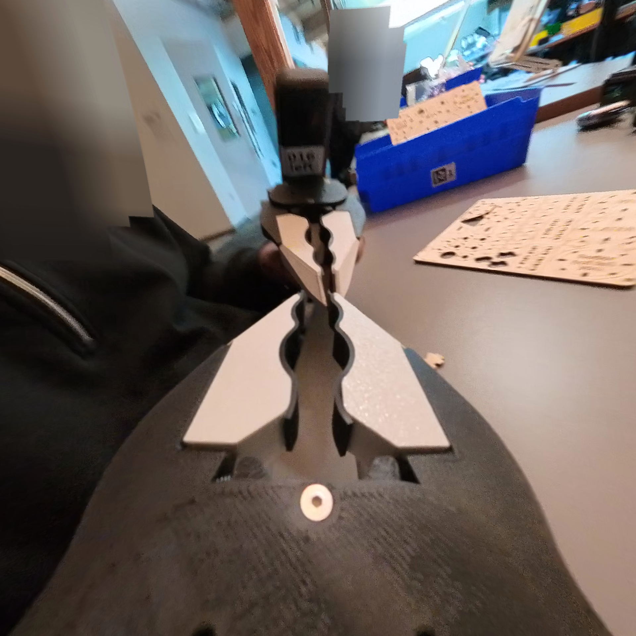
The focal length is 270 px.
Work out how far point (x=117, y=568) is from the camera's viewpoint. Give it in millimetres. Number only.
42
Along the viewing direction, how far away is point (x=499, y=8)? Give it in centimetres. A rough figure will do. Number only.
443
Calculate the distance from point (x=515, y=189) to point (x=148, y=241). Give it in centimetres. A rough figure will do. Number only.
50
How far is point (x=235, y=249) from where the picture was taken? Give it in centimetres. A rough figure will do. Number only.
37
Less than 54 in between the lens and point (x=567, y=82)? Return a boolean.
True
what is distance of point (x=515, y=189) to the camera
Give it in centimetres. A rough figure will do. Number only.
40
